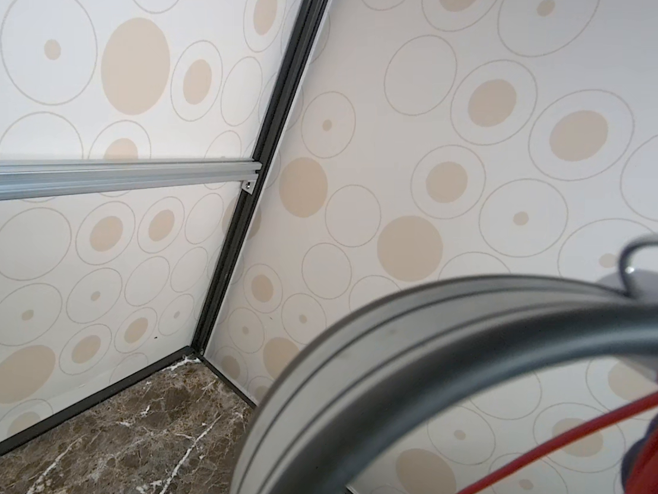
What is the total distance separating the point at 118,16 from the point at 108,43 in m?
0.029

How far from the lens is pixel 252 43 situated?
650 millimetres

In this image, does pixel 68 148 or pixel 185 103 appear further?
pixel 185 103

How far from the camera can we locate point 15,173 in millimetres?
368

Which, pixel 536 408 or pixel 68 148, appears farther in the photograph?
pixel 536 408

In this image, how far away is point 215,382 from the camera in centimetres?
83.4

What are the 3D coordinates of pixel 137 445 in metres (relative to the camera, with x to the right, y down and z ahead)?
(-0.334, 0.325, 0.617)

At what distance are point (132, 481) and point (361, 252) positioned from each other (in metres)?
0.537

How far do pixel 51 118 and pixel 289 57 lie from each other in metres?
0.442

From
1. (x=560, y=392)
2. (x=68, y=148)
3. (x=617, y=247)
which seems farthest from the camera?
(x=560, y=392)

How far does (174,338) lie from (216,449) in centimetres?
27.2

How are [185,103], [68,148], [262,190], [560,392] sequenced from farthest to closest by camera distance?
[262,190], [560,392], [185,103], [68,148]

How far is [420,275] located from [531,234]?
0.159m

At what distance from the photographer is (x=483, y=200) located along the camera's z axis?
67.2 cm

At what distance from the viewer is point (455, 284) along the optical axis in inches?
3.03

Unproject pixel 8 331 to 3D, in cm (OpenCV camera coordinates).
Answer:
(-44.8, 10.8, 46.7)

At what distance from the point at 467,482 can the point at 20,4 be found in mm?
890

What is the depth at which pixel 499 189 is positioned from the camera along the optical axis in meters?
0.662

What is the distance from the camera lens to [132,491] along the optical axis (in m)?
0.550

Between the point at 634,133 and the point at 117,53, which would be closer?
the point at 117,53

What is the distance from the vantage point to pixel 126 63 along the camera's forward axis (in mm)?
463

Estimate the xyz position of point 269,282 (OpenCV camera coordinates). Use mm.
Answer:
(-134, 72, 848)

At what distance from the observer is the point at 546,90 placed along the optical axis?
24.75 inches
